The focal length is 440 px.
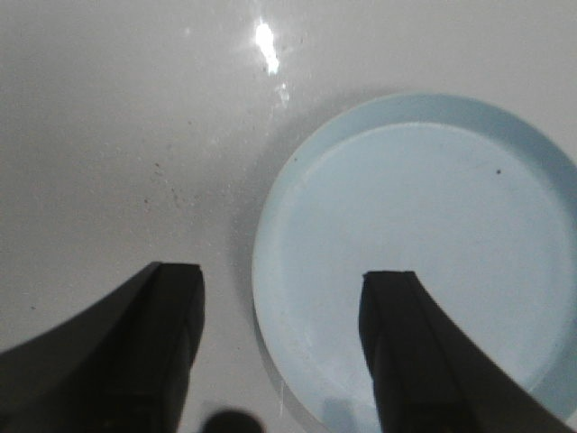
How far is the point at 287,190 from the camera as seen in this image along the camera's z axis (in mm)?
249

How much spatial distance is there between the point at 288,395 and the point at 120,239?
12.1cm

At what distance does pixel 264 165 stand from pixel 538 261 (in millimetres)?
164

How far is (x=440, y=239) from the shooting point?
0.821 feet

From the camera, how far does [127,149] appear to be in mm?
249

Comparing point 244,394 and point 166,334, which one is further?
point 244,394

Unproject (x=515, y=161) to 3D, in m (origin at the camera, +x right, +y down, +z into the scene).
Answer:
(0.133, -0.020, 0.262)

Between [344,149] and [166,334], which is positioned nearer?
[166,334]

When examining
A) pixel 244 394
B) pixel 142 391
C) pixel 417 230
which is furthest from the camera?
pixel 417 230

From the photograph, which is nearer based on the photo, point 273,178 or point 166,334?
point 166,334

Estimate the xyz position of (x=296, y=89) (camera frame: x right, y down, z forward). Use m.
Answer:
(0.004, -0.063, 0.262)

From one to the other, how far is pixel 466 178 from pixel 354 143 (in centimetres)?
6.8

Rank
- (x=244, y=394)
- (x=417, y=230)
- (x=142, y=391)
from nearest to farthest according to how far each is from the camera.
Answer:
(x=142, y=391), (x=244, y=394), (x=417, y=230)

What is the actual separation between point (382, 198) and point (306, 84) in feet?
0.266

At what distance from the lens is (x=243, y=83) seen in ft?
0.856

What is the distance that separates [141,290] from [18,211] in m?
0.182

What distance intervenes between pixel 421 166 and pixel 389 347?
0.188m

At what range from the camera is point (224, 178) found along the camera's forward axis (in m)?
0.249

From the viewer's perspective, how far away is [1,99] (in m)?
0.250

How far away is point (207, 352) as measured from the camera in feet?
0.762

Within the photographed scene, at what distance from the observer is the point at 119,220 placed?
241mm

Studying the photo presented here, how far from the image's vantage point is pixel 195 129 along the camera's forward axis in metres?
0.253

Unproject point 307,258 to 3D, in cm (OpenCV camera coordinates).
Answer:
(1.0, 3.4, 24.3)
